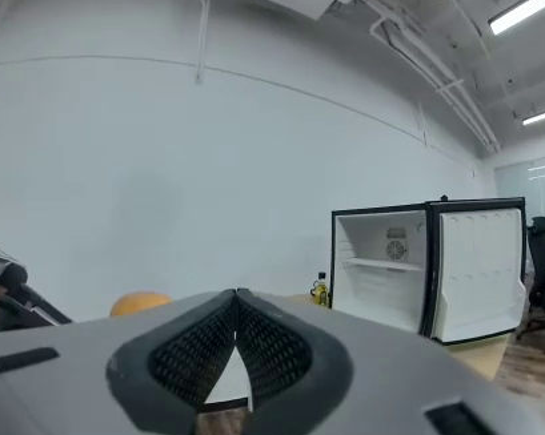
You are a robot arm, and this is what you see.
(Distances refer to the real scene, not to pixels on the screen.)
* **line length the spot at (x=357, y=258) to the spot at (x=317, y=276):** 39.8 centimeters.
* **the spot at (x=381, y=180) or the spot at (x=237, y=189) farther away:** The spot at (x=381, y=180).
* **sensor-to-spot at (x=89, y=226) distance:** 70.7 centimeters.
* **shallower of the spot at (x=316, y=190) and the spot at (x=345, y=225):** The spot at (x=345, y=225).
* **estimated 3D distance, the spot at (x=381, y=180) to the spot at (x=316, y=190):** 71.2 centimeters.
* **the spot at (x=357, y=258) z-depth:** 90.7 centimeters.
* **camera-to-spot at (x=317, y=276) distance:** 125.0 centimeters.
